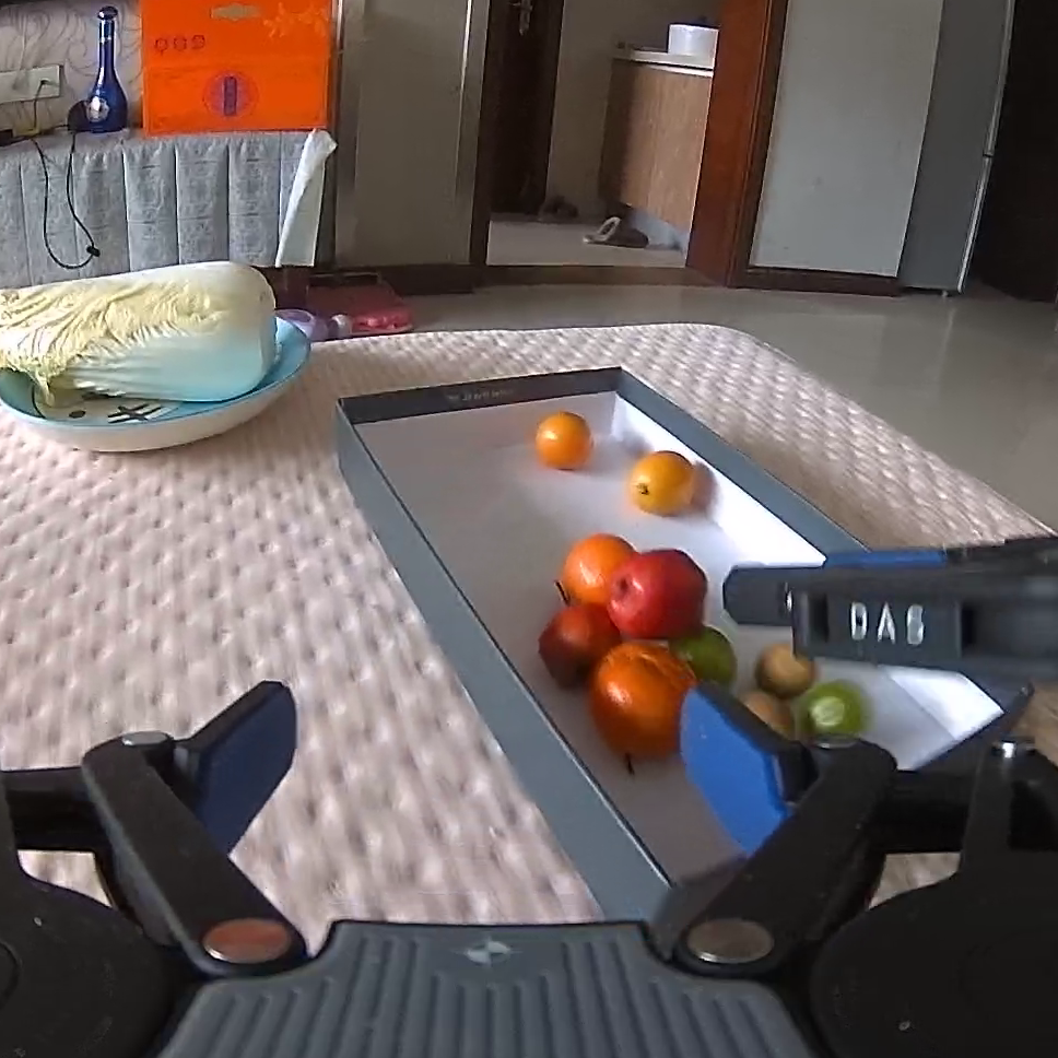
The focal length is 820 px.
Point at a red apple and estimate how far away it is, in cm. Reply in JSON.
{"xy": [658, 594], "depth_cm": 27.5}
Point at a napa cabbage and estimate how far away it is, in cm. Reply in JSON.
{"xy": [131, 345], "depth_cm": 43.1}
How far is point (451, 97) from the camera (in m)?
2.018
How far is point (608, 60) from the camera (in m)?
3.257
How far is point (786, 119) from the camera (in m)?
2.409
